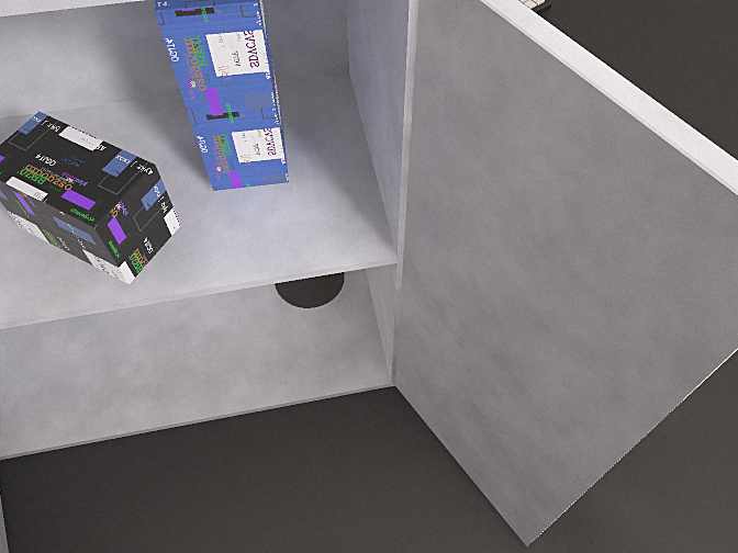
- From where the camera stands, is the box at pixel x=82, y=195 or the point at x=434, y=43 closer?
= point at x=434, y=43
- What's the depth of the point at x=132, y=233 in this frame in inches?
= 20.0
- In this picture, how far from the camera is the point at x=94, y=25 in inches?
= 22.5
- what is distance of the point at x=678, y=314 to the camera
In inches, please.
= 11.8
- Check: the point at x=459, y=444 nearer than 40 inches to camera? Return a boolean.
= True
